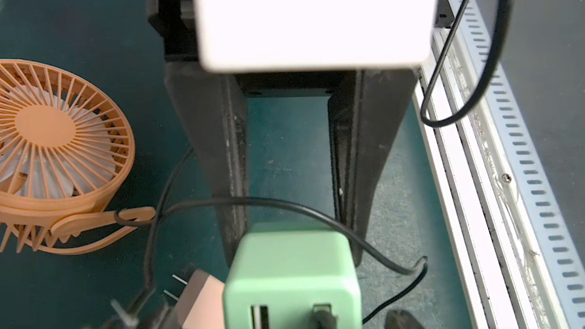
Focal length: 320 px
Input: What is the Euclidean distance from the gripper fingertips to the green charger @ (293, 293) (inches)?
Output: 0.4 in
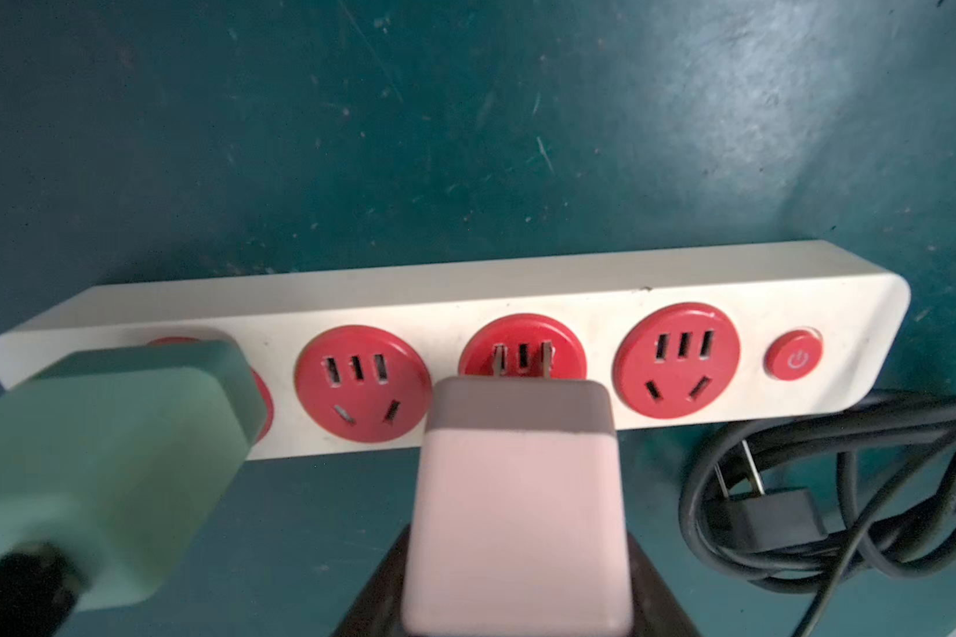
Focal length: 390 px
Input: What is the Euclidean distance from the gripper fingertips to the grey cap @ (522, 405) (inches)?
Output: 1.5 in
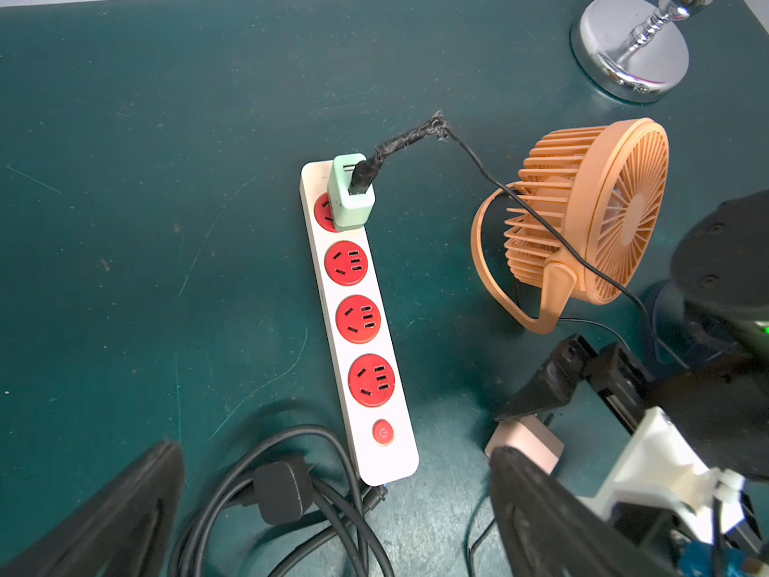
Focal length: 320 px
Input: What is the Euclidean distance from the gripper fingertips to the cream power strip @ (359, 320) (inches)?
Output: 6.3 in
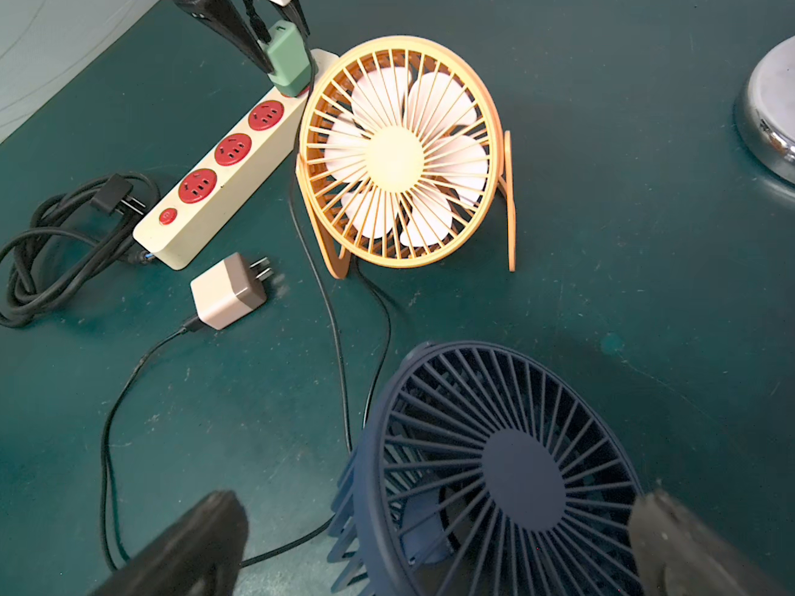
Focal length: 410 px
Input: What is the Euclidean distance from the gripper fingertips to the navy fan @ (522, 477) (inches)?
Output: 3.2 in
